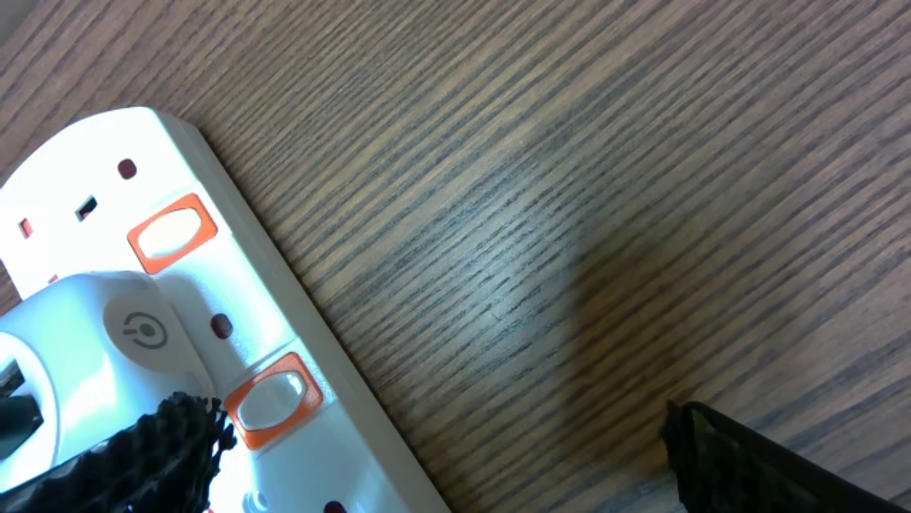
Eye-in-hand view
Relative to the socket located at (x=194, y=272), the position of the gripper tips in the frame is lower.
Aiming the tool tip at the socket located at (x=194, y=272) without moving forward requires 2.7 inches left and 0.6 inches up.
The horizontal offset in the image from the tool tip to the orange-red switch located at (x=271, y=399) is 1.8 inches left.
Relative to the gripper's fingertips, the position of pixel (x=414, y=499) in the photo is lower.
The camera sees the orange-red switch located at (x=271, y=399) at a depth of 4.5 inches.
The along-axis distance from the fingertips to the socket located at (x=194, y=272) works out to 1.5 inches.
